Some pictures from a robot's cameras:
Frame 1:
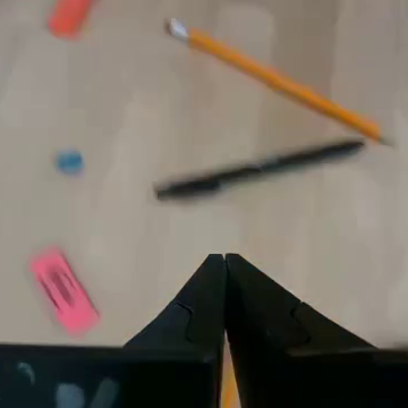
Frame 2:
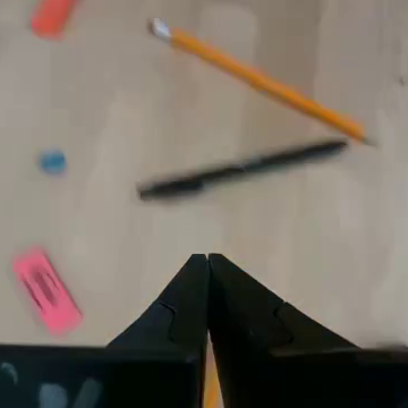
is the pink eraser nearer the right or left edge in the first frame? left
